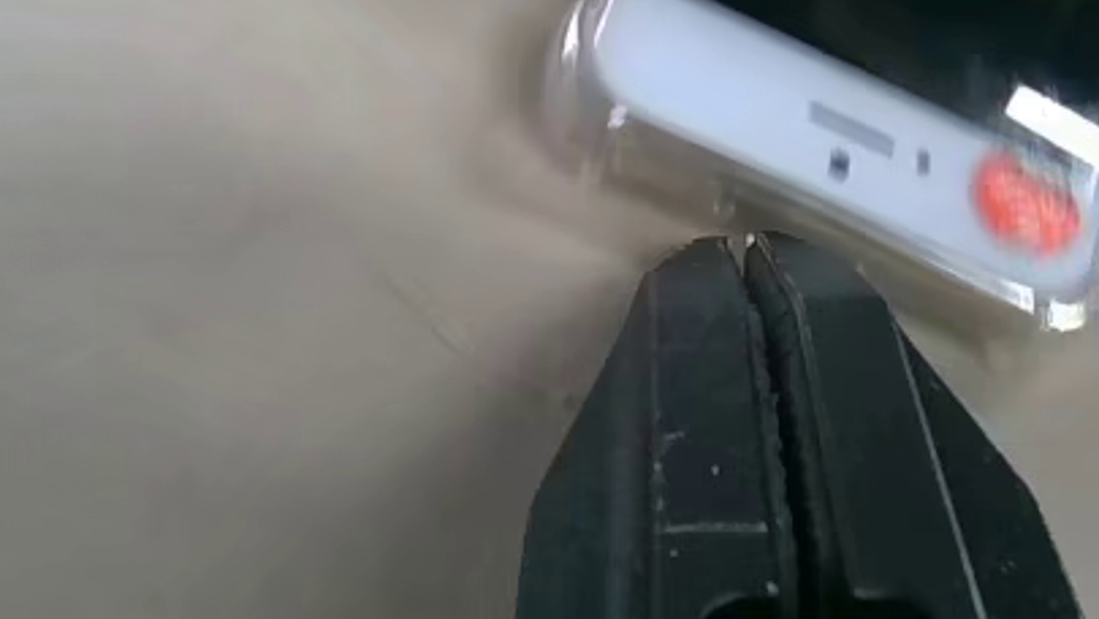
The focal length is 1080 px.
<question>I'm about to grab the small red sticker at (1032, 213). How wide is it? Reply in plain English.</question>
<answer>The physical width of the small red sticker at (1032, 213) comes out to 1.1 cm.</answer>
